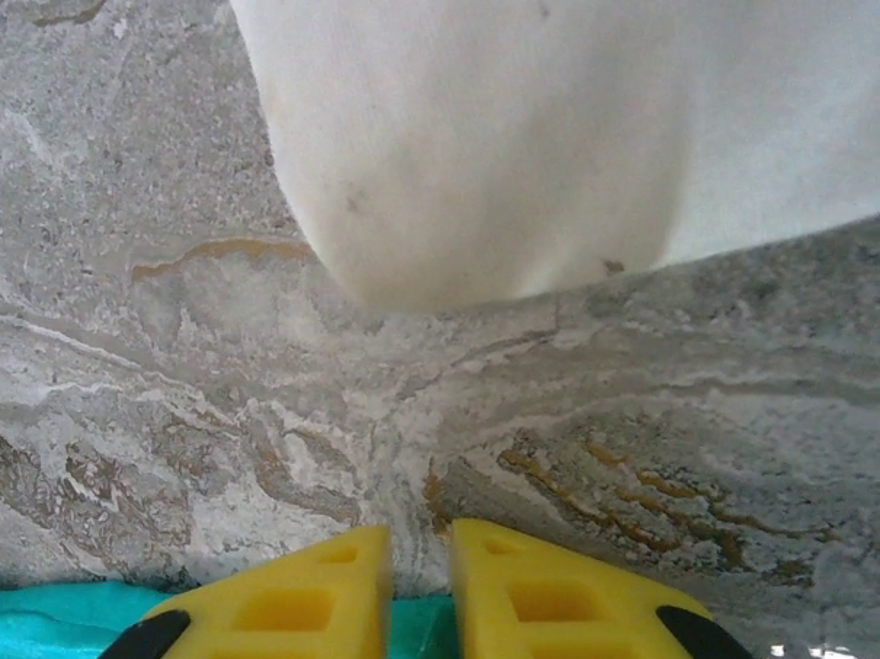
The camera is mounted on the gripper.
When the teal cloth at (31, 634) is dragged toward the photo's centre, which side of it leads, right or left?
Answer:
Right
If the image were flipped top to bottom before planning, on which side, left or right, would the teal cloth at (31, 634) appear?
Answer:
Left
